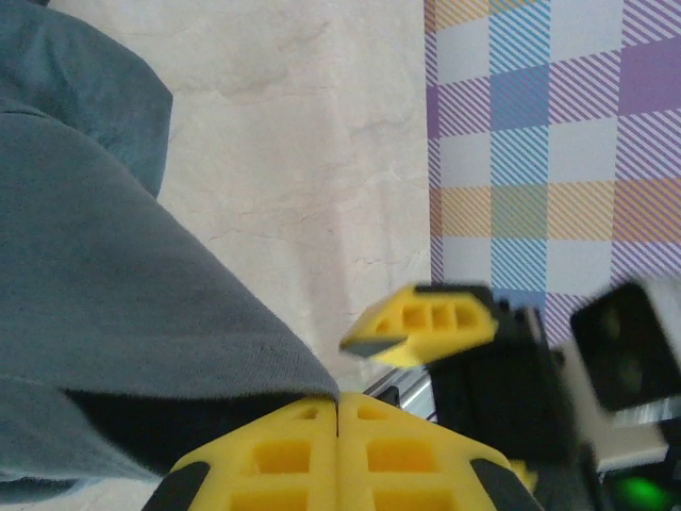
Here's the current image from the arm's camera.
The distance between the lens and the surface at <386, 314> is 17.0 cm.
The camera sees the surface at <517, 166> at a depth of 66.1 cm.
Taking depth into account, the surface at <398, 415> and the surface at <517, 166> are 67.0 cm apart.
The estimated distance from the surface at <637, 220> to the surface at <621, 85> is 18.6 cm.
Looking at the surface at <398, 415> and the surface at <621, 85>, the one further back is the surface at <621, 85>.
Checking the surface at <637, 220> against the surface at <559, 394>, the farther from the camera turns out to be the surface at <637, 220>.
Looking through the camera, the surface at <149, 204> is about 15.4 cm away.
